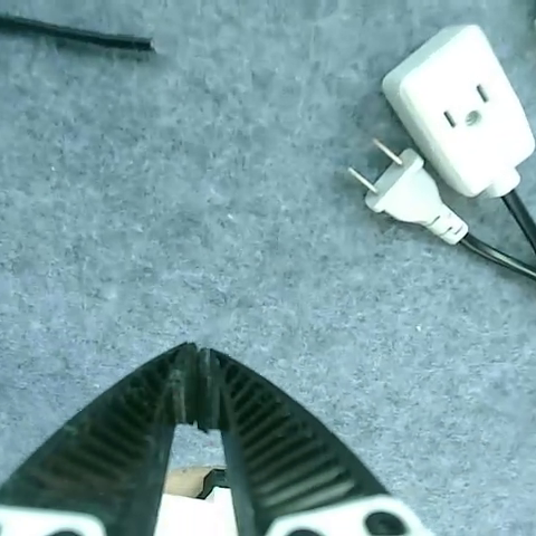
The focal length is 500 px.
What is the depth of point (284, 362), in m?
0.217
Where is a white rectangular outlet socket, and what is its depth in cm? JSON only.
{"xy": [453, 99], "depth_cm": 16.0}
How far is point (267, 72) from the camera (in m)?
0.175
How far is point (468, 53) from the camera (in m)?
0.155
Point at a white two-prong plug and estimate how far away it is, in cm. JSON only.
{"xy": [404, 192], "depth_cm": 17.9}
